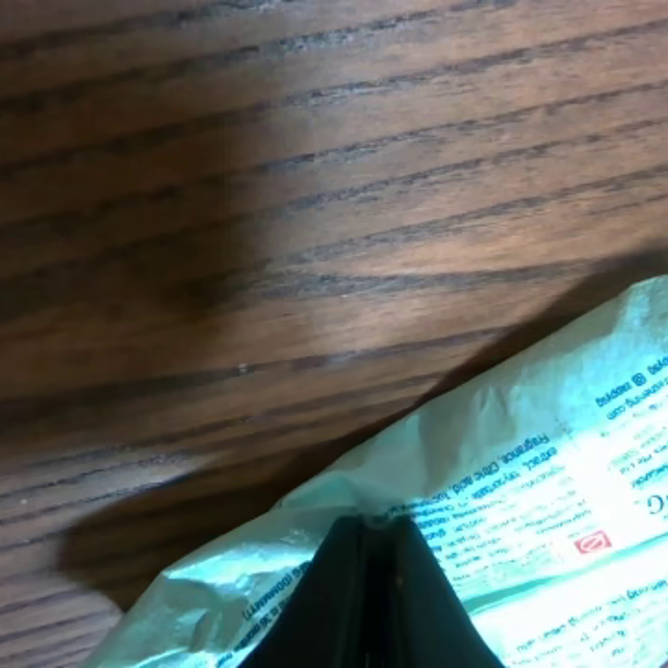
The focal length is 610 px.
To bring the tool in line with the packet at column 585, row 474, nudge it right.
